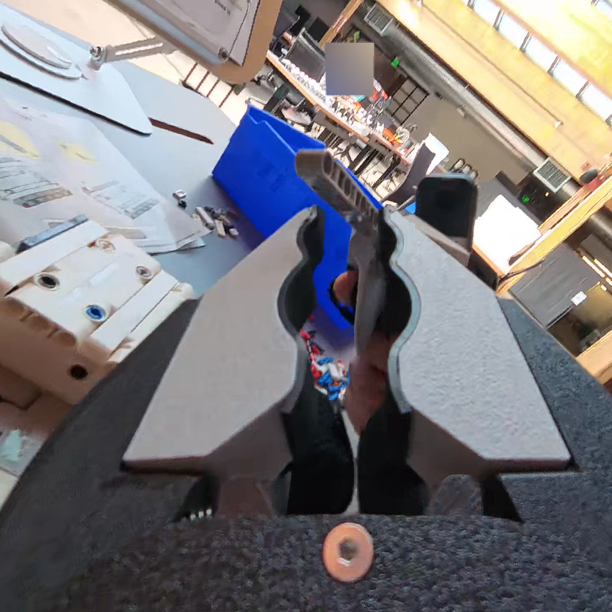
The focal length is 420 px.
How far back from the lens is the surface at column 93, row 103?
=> 45.8 centimeters
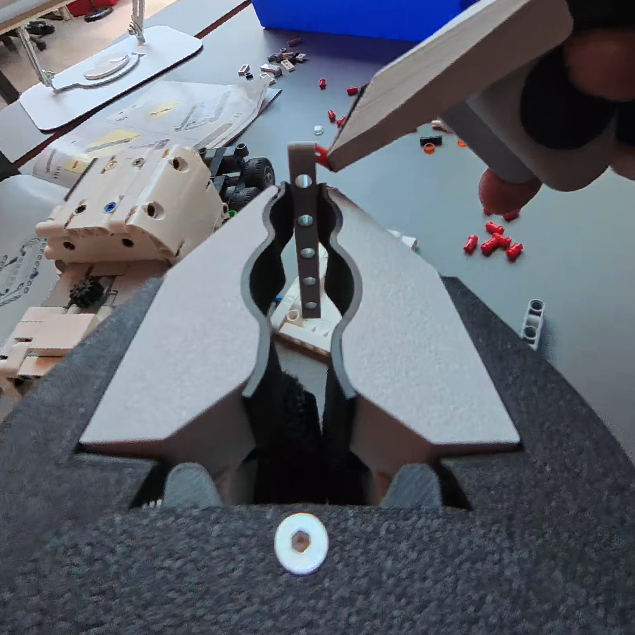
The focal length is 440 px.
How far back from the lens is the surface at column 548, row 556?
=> 5.6 centimeters
